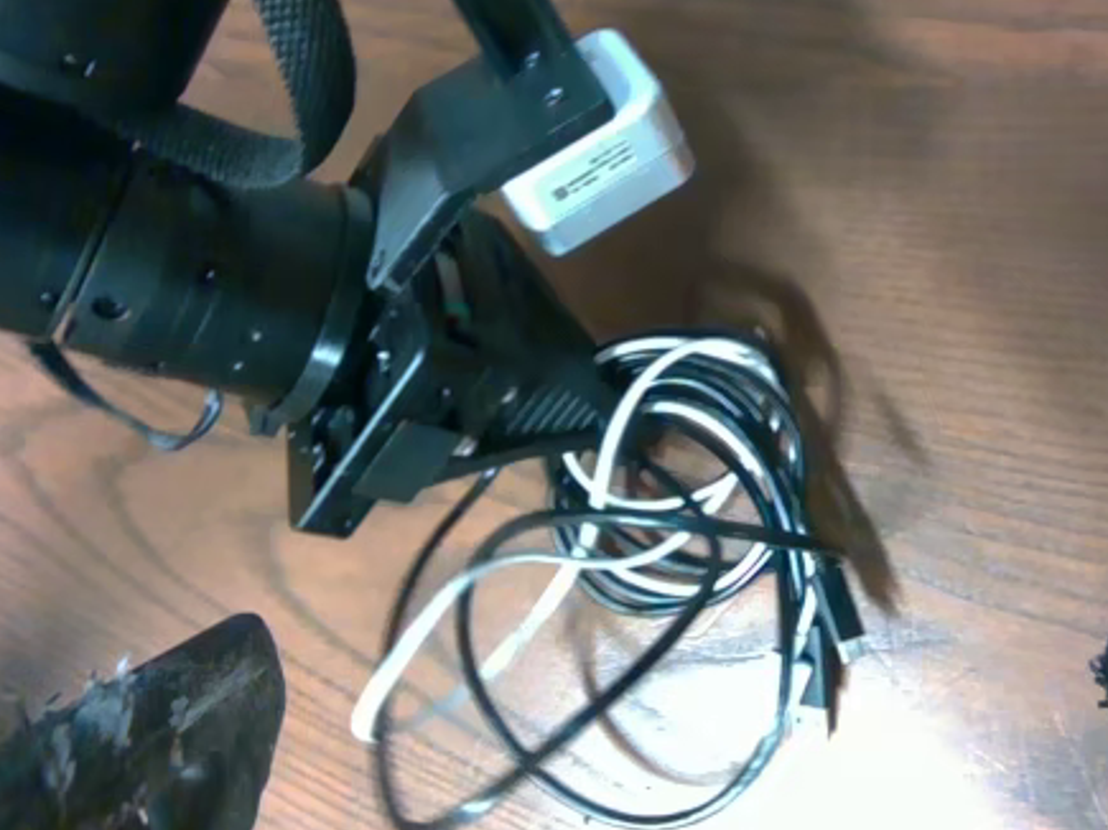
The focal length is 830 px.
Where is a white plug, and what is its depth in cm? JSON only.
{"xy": [617, 169], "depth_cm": 18.1}
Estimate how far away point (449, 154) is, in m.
0.176
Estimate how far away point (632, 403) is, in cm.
25.4
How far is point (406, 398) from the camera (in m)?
0.185
